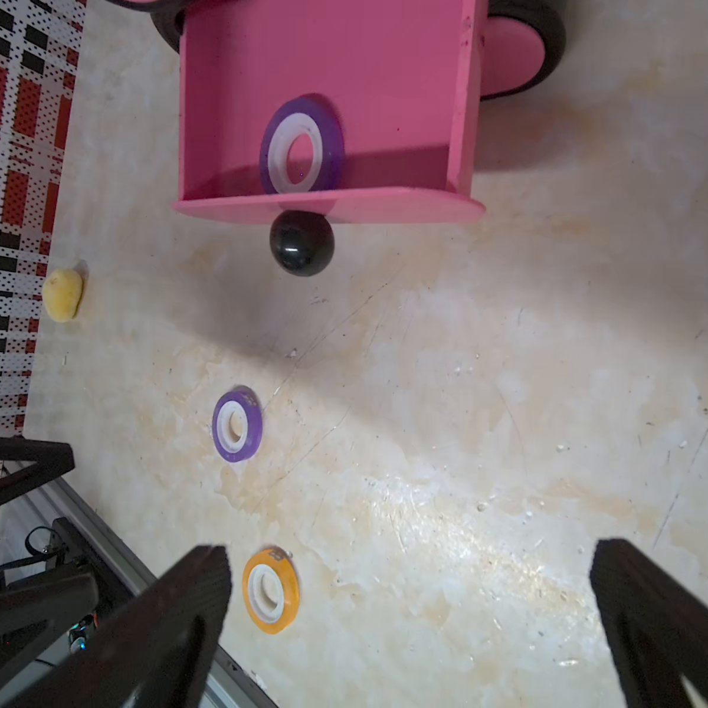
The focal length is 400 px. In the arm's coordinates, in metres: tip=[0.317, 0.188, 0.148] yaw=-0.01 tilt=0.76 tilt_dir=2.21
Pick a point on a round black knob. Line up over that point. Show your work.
Round black knob: pixel (301, 239)
Where the gripper would land: (533, 478)
Gap right in the image ≈ -0.081 m
Gap up in the image ≈ 0.107 m
Image right, in the arm's axes = (cos(yaw), sin(yaw)) = (cos(-0.01), sin(-0.01)) = (1.000, -0.010)
Image up, in the arm's axes = (-sin(yaw), cos(yaw)) = (0.010, 1.000)
Move = gap right · image right + gap up · image up = -0.081 · (1.000, -0.010) + 0.107 · (0.010, 1.000) = (-0.080, 0.108) m
Target = tip + move = (0.317, 0.188) + (-0.080, 0.108) = (0.237, 0.296) m
Distance to move = √((-0.080)² + 0.108²) = 0.134 m
Lined up before the move (within 0.02 m)? 0.134 ≥ 0.02, so no
